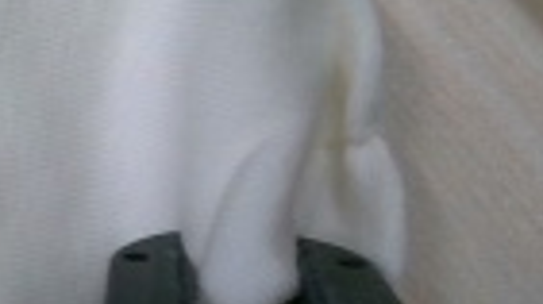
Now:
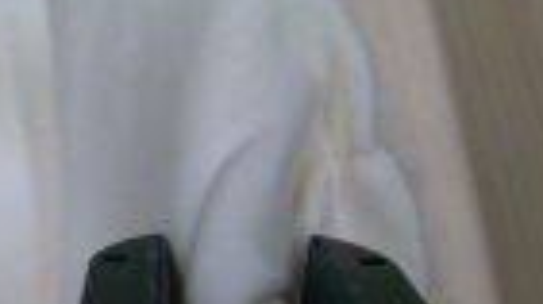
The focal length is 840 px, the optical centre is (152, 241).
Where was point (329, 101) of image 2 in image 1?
moved
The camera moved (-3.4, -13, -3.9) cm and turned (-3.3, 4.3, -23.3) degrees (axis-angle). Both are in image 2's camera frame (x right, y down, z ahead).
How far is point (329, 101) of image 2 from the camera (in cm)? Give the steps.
In image 1: it moved, so can't triangulate
Estimated depth ≈ 13.6 cm
